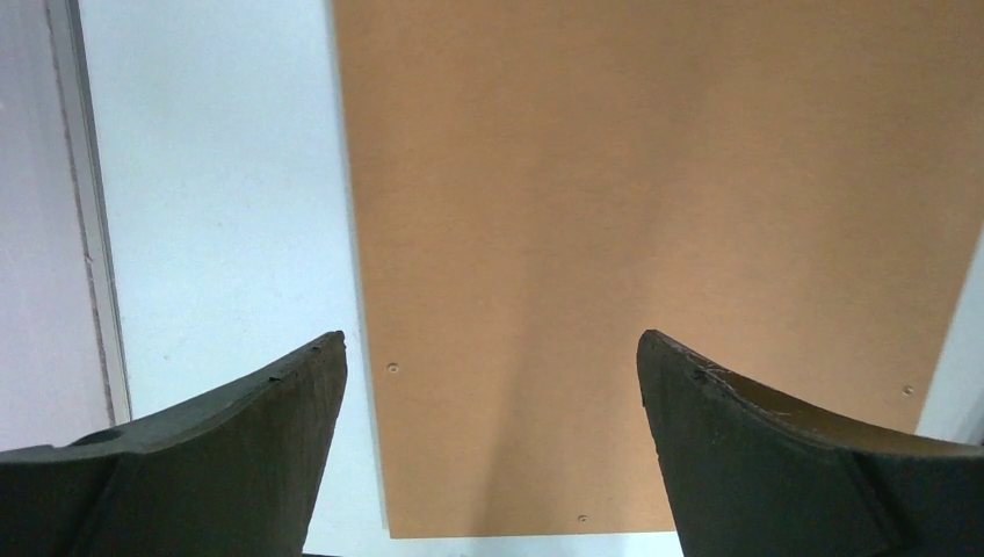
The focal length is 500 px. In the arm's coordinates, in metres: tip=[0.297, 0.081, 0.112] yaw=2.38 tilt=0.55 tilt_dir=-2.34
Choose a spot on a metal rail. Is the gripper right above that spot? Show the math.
Metal rail: pixel (87, 209)
Where the gripper would land: (492, 254)
Offset right in the image ~ -0.192 m
Offset up in the image ~ 0.023 m
Image right, in the arm's axes = (cos(yaw), sin(yaw)) = (cos(2.38), sin(2.38)) = (-0.724, 0.690)
Image up, in the arm's axes = (-sin(yaw), cos(yaw)) = (-0.690, -0.724)
Move = offset right * image right + offset up * image up = -0.192 * (-0.724, 0.690) + 0.023 * (-0.690, -0.724) = (0.123, -0.149) m
Target = tip + move = (0.297, 0.081) + (0.123, -0.149) = (0.420, -0.068) m
Length of the move = sqrt(0.123**2 + (-0.149)**2) = 0.193 m
Lined up (within 0.02 m)? 0.193 >= 0.02, so no
